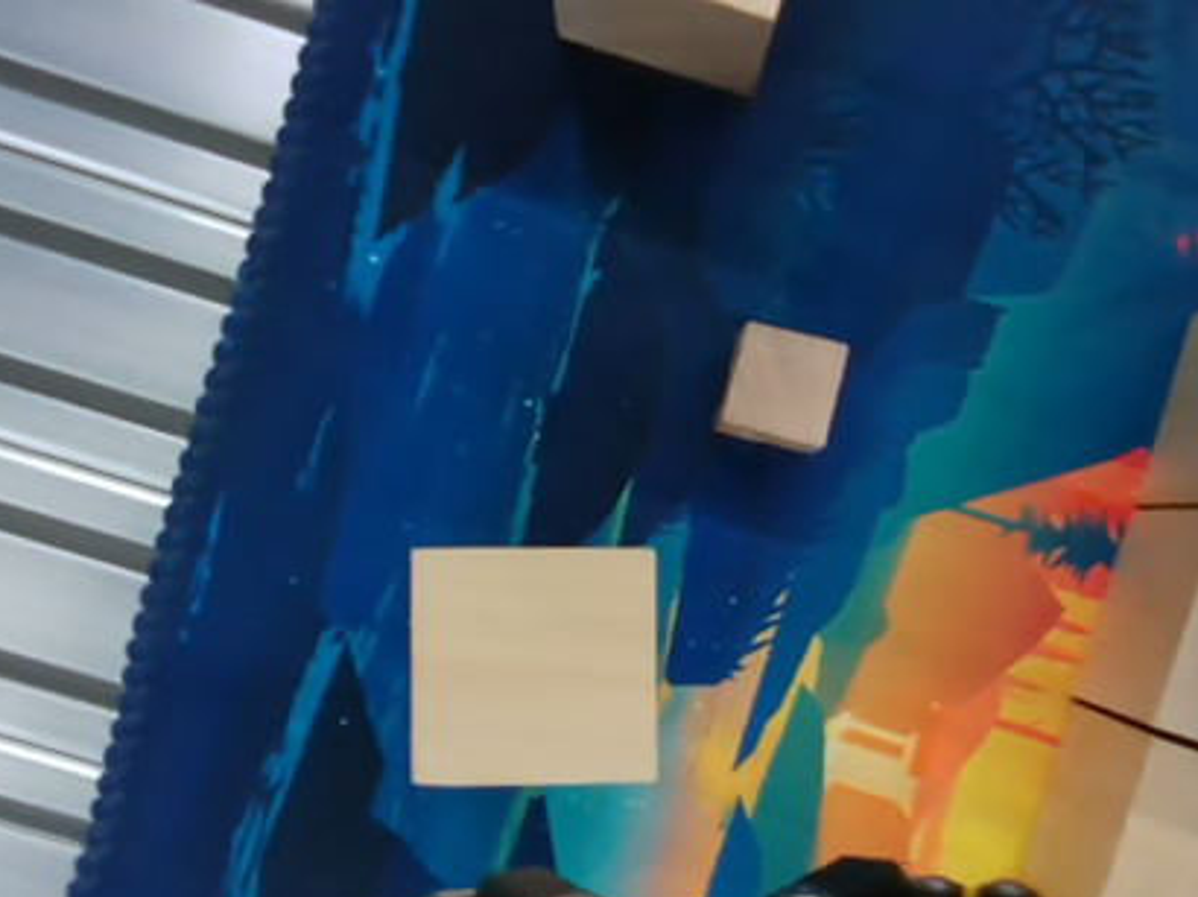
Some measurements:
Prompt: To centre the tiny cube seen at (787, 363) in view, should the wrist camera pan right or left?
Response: right

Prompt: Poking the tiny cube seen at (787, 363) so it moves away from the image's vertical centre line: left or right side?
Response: left

